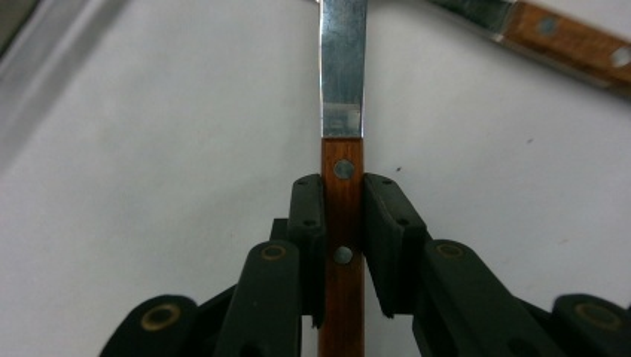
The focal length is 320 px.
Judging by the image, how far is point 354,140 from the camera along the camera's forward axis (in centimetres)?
9.3

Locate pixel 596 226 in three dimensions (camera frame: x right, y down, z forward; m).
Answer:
(0.104, 0.018, 0.119)

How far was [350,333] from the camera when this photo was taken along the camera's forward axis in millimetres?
93

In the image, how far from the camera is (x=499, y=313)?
0.051 metres

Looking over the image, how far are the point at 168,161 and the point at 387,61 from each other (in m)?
0.088

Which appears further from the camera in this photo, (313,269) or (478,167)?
(478,167)

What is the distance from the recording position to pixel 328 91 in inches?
3.61

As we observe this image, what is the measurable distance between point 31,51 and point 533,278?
0.668ft

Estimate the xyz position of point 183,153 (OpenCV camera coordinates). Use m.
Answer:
(-0.049, -0.009, 0.119)

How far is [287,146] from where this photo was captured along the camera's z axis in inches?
4.66

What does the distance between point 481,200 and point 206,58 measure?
11.3 cm

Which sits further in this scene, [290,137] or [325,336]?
[290,137]

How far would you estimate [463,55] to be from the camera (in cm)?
11.5

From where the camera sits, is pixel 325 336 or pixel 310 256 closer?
pixel 310 256

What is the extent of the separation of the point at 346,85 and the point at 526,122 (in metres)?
0.073

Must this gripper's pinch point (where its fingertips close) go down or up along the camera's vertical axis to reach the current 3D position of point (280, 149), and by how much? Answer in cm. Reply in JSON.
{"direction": "up", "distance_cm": 1.8}

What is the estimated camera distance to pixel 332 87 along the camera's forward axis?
0.092 m

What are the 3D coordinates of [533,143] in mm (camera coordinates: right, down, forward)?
(80, -13, 117)

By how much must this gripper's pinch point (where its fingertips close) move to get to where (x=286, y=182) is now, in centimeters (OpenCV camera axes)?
(-2.0, -0.6, 0.6)

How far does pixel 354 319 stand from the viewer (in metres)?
0.093

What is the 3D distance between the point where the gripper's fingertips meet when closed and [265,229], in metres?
0.031

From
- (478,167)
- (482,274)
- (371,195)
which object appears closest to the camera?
(482,274)

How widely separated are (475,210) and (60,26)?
16.6 cm

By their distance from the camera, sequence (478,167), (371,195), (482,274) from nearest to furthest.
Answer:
(482,274) → (371,195) → (478,167)

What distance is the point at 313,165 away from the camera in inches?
4.67

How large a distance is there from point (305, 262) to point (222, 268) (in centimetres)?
6.2

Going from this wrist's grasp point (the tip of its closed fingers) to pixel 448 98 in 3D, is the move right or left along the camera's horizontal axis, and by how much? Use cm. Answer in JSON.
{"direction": "right", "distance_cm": 3.9}
